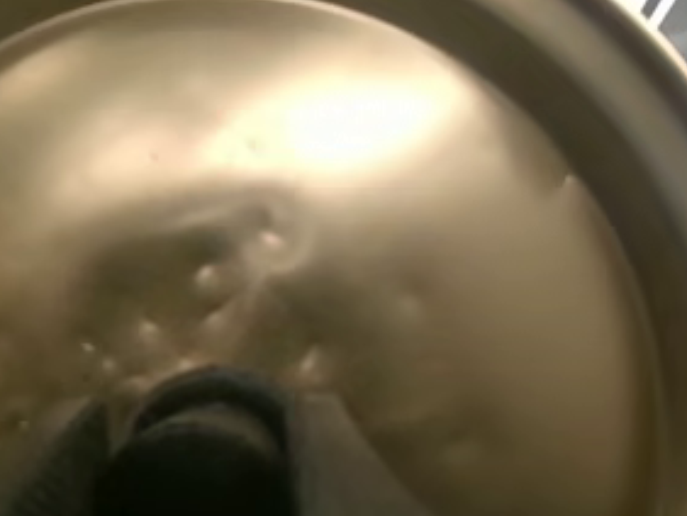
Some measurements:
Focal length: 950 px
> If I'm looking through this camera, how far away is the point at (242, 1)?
13.8 centimeters
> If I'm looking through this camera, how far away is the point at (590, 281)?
14.3 centimeters
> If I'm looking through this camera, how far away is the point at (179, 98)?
13.9 centimeters
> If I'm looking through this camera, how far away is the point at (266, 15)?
13.8 centimeters
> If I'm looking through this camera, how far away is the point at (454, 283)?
14.2 centimeters
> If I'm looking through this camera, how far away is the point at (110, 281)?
13.9 centimeters
